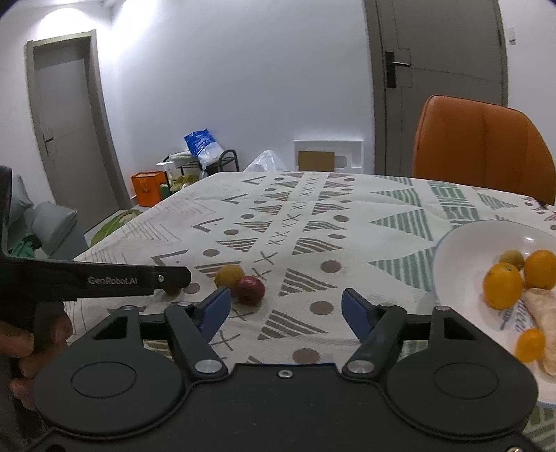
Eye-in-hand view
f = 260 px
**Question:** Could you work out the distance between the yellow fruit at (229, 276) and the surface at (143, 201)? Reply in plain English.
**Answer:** 100.9 inches or so.

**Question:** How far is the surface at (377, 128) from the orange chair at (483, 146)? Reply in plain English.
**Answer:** Roughly 39.3 inches.

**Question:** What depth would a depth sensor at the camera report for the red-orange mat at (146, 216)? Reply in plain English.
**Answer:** I can't spot any red-orange mat.

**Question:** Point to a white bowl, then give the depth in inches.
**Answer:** (451, 257), 7.4 inches

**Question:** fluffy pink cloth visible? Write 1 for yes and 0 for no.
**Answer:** 0

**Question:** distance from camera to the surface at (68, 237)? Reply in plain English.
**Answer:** The camera is 44.0 inches from the surface at (68, 237).

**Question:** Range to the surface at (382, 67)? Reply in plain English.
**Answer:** Around 48.9 inches.

